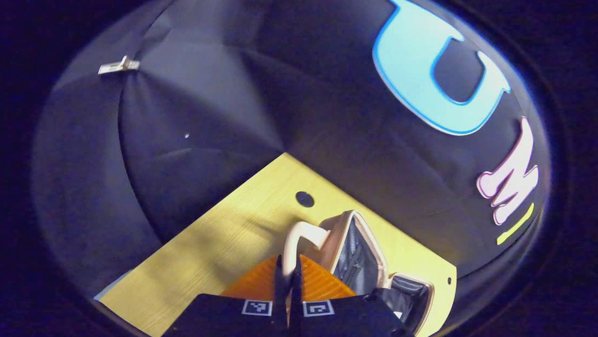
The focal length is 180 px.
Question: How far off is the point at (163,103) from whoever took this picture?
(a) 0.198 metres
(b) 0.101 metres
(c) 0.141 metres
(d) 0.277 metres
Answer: (d) 0.277 metres

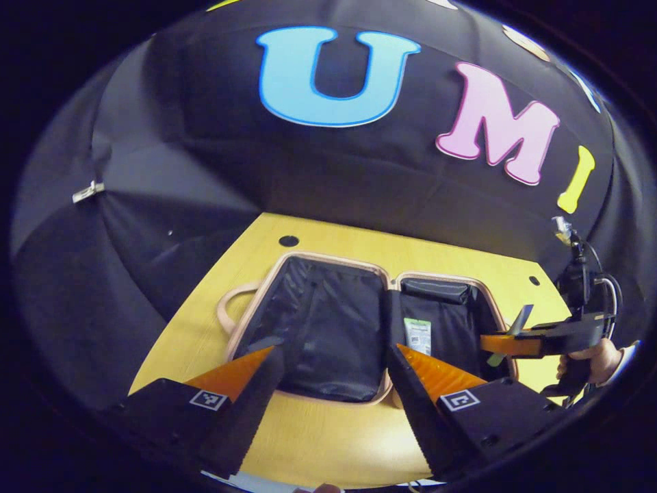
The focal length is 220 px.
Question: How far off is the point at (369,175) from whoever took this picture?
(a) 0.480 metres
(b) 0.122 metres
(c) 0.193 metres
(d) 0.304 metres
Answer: (a) 0.480 metres

